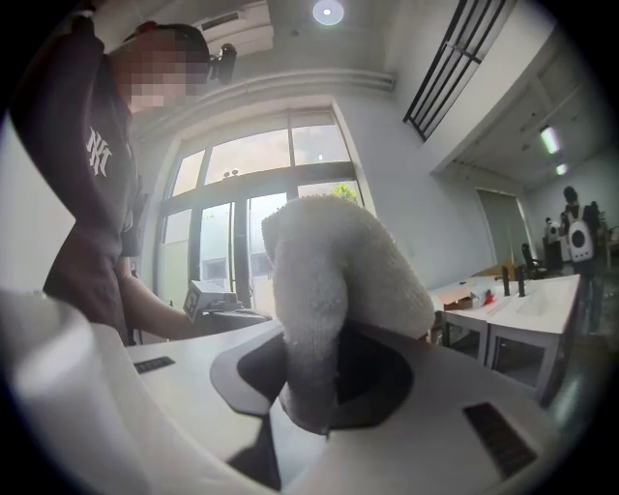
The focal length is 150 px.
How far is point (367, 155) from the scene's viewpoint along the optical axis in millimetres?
1872

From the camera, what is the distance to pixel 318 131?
93.27 inches

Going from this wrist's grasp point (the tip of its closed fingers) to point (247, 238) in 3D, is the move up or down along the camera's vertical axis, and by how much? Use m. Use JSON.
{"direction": "up", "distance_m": 0.169}

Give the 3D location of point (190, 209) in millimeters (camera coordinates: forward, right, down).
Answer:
(2094, -2122, -655)

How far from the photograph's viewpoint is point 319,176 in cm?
210.8

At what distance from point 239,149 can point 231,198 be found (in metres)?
1.130

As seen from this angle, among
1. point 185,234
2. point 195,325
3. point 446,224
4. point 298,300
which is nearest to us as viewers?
point 298,300

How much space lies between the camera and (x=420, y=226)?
1.657 metres

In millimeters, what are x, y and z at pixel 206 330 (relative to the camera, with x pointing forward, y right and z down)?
(206, -186, 149)

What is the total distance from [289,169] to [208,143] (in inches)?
85.62

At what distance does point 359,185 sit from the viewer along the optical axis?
6.744 feet

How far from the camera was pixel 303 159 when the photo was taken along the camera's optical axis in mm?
2218

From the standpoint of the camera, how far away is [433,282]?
1.512m

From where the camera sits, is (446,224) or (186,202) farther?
(186,202)

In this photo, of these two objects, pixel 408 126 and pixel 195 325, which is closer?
pixel 195 325

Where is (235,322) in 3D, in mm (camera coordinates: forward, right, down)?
(210, -125, 125)

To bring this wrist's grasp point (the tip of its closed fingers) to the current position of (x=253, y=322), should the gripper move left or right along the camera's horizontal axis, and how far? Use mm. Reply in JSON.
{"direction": "left", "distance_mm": 85}

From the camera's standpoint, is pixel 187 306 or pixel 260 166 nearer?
pixel 187 306

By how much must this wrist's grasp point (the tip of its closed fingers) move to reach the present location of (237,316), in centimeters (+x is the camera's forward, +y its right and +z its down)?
(10.6, -11.4, 6.2)

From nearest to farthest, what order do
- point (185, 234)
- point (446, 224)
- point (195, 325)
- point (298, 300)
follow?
point (298, 300), point (195, 325), point (446, 224), point (185, 234)

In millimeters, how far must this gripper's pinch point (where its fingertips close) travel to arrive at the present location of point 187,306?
280

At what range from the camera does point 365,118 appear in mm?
2044

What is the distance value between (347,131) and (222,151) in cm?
236.0

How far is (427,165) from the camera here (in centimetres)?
180.4

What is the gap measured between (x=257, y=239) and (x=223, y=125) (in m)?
2.958

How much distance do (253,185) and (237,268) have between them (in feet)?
4.179

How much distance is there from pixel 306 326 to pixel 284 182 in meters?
2.298
